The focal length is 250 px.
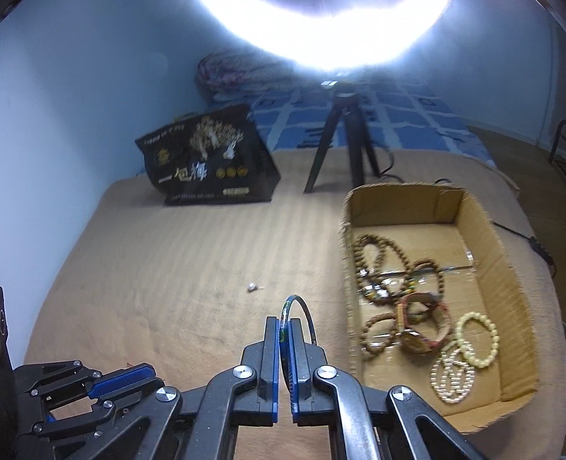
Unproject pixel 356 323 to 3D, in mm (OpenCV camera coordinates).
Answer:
(63, 79, 192)

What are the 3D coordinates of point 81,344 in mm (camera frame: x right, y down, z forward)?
(-333, 176, 267)

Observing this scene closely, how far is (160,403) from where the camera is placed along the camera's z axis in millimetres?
53

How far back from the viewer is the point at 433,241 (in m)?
0.274

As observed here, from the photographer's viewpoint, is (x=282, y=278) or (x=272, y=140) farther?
(x=272, y=140)

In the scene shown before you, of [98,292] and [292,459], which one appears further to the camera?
[98,292]

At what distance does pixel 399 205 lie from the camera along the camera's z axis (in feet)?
0.944

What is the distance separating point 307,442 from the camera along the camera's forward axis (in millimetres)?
157

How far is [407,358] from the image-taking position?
186mm

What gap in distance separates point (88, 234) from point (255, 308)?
51.7cm

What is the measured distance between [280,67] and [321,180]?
29.60 inches

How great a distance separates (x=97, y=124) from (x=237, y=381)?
2.570 ft

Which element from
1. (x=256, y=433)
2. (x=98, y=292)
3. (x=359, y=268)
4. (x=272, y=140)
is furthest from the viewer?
(x=272, y=140)

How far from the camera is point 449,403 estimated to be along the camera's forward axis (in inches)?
5.63

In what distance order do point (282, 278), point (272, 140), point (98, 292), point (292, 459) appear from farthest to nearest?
point (272, 140) > point (98, 292) > point (282, 278) > point (292, 459)

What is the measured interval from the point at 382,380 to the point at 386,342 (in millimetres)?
37

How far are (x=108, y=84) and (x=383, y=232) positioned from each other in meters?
0.844

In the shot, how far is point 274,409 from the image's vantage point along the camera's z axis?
0.200ft

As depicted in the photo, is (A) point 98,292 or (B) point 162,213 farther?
(B) point 162,213

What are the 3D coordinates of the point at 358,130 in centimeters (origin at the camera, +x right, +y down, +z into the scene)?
(9.0, -12.2, 27.2)

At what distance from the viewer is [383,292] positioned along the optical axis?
0.787 feet

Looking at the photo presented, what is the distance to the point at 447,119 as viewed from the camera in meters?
0.568

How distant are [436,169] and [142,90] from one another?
906 mm
